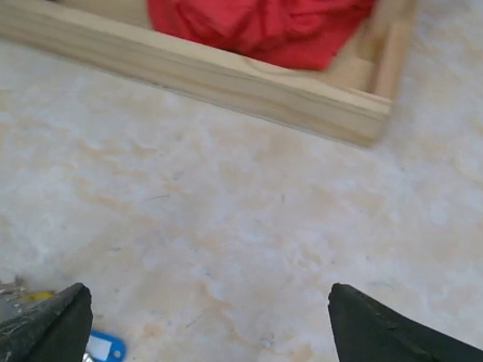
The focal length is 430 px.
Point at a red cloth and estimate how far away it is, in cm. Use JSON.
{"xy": [283, 17], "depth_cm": 35.1}
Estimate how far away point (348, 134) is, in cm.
36.4
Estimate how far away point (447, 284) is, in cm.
33.6
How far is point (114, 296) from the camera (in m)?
0.326
